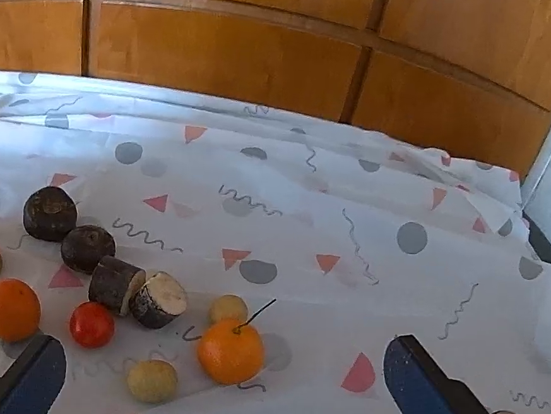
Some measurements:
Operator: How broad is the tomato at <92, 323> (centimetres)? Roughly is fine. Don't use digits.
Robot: Three centimetres.
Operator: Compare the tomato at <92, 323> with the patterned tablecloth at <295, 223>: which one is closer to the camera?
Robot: The tomato.
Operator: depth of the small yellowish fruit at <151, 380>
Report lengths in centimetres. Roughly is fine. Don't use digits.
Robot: Twenty centimetres.
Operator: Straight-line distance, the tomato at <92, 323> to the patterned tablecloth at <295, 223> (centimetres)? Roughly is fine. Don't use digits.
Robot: Twenty-three centimetres.
